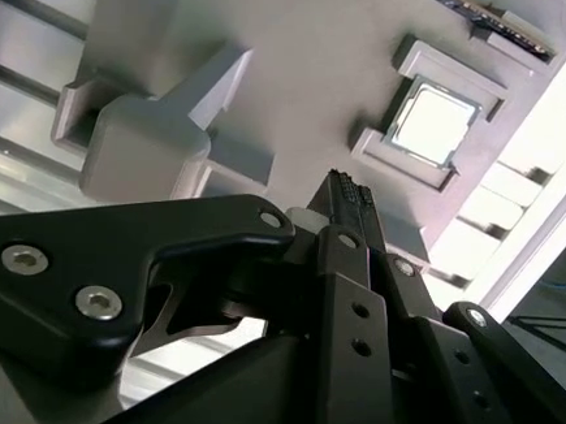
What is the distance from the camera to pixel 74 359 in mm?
69

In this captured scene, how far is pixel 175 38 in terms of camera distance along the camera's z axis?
0.262 meters

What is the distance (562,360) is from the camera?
1.400m

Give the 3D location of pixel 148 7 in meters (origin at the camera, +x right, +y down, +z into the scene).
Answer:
(-0.065, -0.099, 0.256)

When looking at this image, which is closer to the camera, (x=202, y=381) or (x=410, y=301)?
(x=202, y=381)

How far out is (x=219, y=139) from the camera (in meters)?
0.279

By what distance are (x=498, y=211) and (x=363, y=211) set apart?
7.03 inches

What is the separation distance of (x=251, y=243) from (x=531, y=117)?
22.4 cm

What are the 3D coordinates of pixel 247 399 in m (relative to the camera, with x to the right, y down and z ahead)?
(-0.005, 0.027, 0.073)

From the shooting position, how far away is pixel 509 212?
0.972 ft

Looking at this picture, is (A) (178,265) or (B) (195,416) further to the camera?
(A) (178,265)

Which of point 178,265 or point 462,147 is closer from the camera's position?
point 178,265

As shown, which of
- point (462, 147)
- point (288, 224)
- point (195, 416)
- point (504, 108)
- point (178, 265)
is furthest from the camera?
point (462, 147)

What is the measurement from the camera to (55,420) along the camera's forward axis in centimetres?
6.7

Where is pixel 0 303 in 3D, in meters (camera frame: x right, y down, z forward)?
(-0.038, 0.012, 0.070)

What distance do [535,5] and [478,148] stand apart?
0.073 metres

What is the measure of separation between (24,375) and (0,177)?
273mm

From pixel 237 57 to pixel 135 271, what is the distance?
18.0 centimetres

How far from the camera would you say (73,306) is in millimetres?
72

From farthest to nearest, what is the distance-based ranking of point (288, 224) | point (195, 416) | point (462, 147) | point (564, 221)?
point (564, 221) → point (462, 147) → point (288, 224) → point (195, 416)

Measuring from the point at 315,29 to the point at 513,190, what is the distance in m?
0.144

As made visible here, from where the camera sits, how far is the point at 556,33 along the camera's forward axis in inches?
9.77

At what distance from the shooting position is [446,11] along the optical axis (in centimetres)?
24.7
